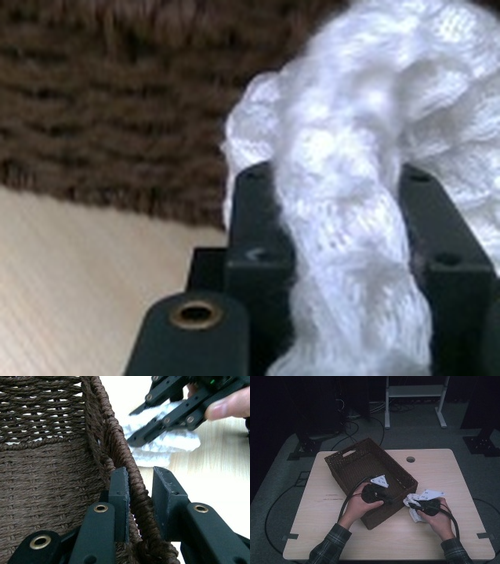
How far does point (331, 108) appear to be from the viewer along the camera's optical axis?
0.09 meters

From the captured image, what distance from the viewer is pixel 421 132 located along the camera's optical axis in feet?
0.31

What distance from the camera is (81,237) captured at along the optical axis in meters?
0.17

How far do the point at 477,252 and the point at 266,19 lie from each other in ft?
0.14

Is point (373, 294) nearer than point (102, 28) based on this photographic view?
Yes

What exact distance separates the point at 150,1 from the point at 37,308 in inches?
3.37

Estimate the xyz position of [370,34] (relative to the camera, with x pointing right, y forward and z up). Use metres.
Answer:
(0.016, 0.085, 0.020)

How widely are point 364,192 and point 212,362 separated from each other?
3.0cm

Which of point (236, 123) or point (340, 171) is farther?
point (236, 123)

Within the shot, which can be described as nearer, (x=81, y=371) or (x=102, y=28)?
(x=102, y=28)

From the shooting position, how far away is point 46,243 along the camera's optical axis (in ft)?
0.56

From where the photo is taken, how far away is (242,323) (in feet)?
0.23

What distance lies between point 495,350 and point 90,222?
0.13 metres

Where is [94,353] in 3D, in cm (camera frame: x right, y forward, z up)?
(-3.7, 15.4, -3.9)

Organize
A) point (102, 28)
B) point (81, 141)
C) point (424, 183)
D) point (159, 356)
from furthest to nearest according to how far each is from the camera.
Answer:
point (81, 141)
point (102, 28)
point (424, 183)
point (159, 356)

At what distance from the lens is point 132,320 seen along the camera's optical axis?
0.16m

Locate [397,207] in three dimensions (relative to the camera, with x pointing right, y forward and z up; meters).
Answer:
(0.019, 0.084, -0.002)

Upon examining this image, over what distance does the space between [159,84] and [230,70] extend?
34 mm

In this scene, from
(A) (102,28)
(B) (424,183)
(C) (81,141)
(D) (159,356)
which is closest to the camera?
(D) (159,356)

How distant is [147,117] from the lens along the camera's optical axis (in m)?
0.14

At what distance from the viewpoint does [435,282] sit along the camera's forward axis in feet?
0.26

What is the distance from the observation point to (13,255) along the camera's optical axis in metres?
0.17
